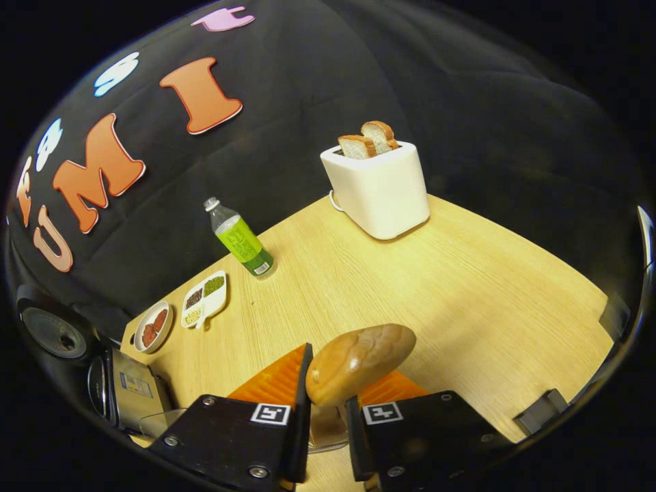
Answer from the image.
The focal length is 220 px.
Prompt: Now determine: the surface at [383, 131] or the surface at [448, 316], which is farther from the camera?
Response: the surface at [383, 131]

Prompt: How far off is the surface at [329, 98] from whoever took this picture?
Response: 52.6 cm

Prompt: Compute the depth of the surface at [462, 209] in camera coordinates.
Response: 36.1 cm

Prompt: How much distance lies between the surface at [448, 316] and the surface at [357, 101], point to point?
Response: 70.7 cm

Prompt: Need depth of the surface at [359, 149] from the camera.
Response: 31.3 cm

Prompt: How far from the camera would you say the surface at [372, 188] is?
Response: 30.2 cm

